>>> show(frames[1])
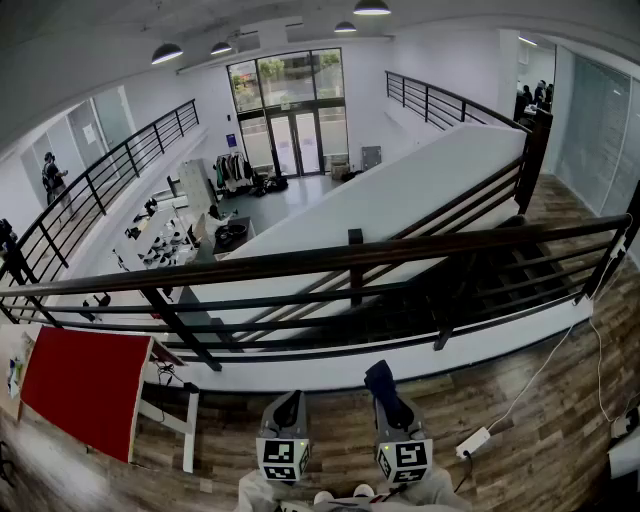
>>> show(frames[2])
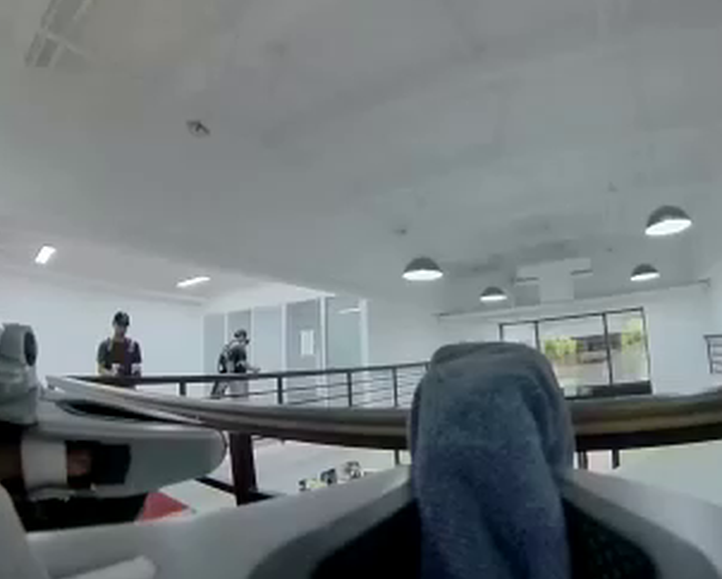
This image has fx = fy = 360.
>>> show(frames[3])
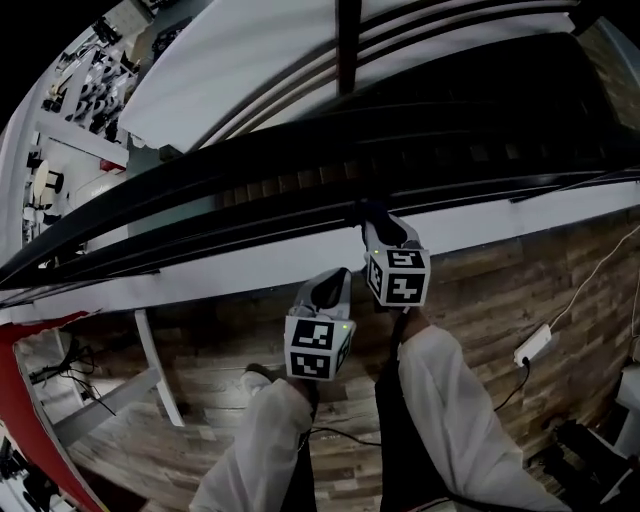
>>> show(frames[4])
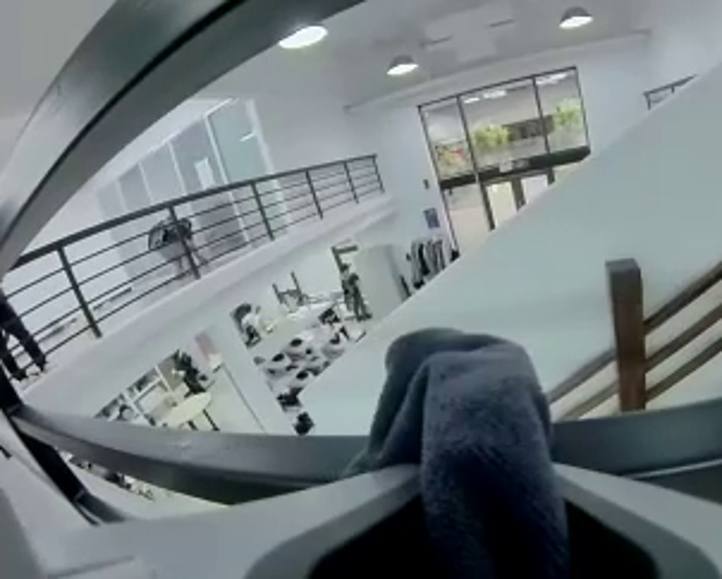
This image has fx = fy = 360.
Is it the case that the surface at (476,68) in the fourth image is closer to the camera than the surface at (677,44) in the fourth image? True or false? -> false
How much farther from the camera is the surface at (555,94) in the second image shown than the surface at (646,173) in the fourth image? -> 1.69 m
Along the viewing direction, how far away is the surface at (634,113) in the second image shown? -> about 2.71 m
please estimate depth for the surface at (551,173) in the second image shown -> about 3.87 m
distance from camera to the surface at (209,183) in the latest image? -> about 6.10 m
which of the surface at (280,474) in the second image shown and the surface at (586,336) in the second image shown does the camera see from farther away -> the surface at (586,336) in the second image shown
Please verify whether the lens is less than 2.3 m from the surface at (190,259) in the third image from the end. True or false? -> false
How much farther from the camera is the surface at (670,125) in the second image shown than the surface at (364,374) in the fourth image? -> 0.50 m
